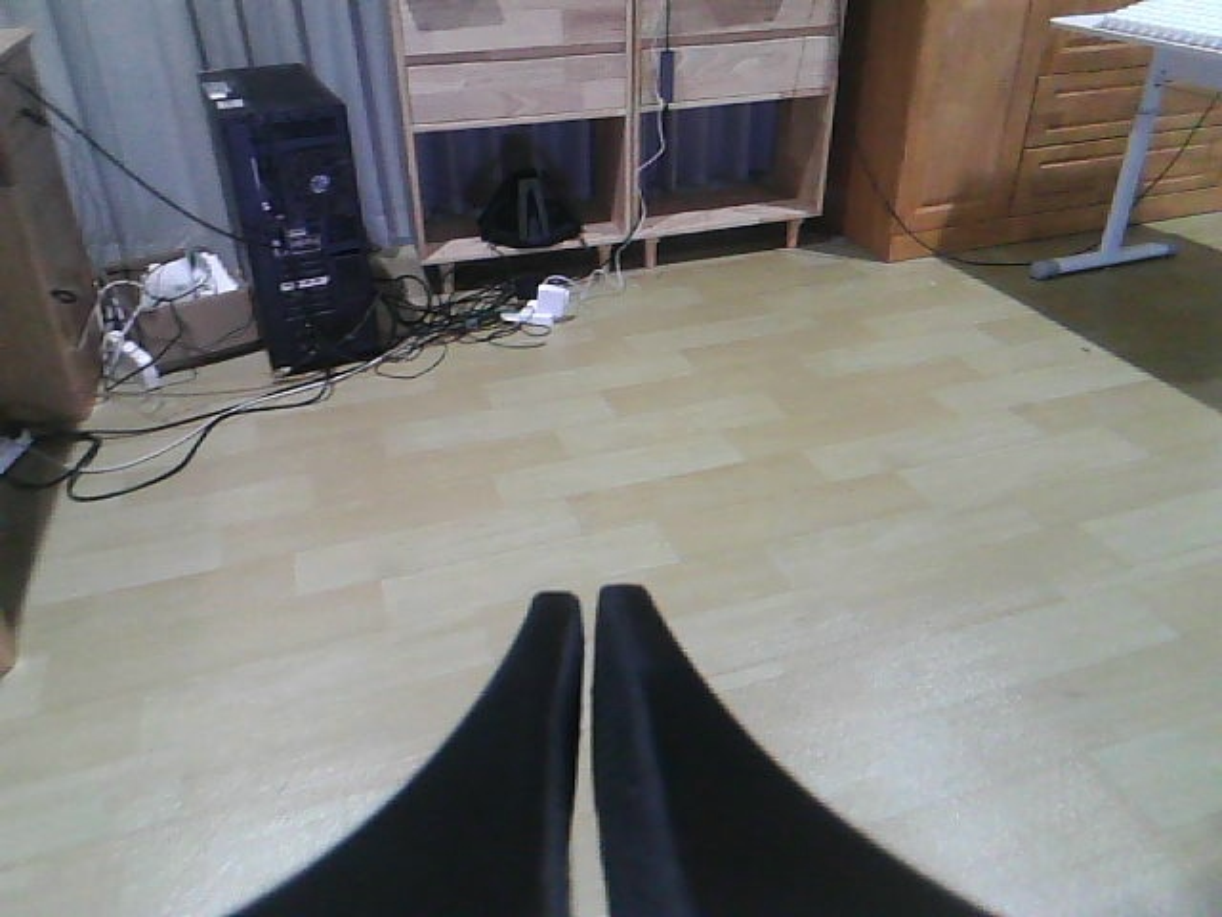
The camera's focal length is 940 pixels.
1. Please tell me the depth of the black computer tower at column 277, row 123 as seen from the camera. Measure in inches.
Its depth is about 75.0 in.
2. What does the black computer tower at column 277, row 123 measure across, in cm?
The black computer tower at column 277, row 123: about 25.9 cm.
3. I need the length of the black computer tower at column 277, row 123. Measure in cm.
About 70.4 cm.
